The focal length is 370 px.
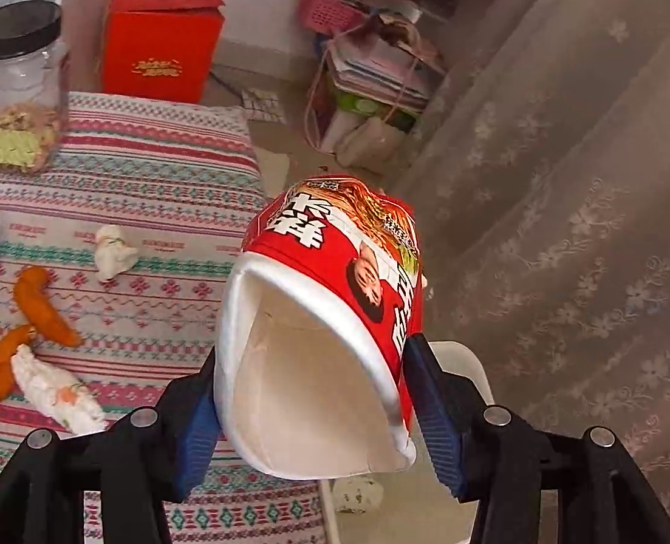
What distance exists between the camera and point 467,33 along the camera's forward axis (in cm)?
79.3

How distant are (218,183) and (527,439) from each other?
394 mm

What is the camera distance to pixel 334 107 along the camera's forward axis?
902 millimetres

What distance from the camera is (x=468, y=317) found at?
0.60 m

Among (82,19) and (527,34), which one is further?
(82,19)

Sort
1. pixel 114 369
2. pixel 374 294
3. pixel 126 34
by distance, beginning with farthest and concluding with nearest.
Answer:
pixel 126 34 → pixel 114 369 → pixel 374 294

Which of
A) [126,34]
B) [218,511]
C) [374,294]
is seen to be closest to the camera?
[374,294]

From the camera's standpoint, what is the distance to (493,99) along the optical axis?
558 millimetres

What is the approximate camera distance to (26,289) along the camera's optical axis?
8.71 inches

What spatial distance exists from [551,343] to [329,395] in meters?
0.56

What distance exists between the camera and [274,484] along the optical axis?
25.1 cm

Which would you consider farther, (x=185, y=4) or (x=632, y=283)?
(x=185, y=4)

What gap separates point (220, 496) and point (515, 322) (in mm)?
505

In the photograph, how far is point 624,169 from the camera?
0.36 metres

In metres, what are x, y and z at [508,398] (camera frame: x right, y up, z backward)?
(0.310, -0.229, -0.590)

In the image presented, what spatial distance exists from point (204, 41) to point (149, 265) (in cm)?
62.5

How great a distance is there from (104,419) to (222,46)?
115.9 cm

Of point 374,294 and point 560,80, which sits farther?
point 560,80

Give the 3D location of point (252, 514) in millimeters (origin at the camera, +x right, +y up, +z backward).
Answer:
(-59, -182, -232)

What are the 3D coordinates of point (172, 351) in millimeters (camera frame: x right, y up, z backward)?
(-130, -66, -277)

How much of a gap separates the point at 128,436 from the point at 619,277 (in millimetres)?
574

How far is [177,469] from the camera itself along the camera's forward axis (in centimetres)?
6.6

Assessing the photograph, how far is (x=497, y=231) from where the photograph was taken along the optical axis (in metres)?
0.56
